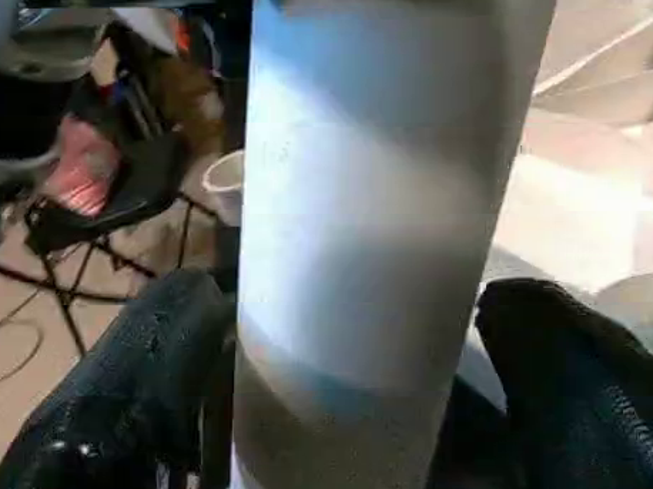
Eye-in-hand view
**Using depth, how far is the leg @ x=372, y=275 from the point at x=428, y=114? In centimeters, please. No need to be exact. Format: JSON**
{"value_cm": 2}

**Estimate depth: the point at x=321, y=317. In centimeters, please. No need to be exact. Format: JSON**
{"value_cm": 8}

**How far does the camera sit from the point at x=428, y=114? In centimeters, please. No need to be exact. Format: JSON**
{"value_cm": 7}

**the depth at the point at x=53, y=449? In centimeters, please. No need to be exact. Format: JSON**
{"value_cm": 6}

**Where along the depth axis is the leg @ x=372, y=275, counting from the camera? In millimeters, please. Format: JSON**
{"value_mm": 80}

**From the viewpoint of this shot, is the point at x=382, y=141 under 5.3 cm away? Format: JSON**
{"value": false}

